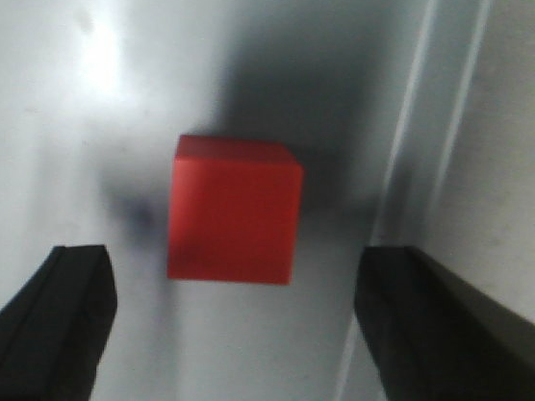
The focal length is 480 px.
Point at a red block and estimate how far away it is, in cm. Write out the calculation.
Position in the image: (237, 188)
Opposite edges: (170, 206), (297, 215)
Span in the image = sqrt((297 - 170)^2 + (215 - 206)^2) = 127 px
True span: about 3.6 cm
Depth = focal length * true span / span in the image = 480 * 3.6 / 127 = 13.6 cm
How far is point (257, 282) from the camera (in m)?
0.137
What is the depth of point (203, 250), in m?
0.134
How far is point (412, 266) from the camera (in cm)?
10.6
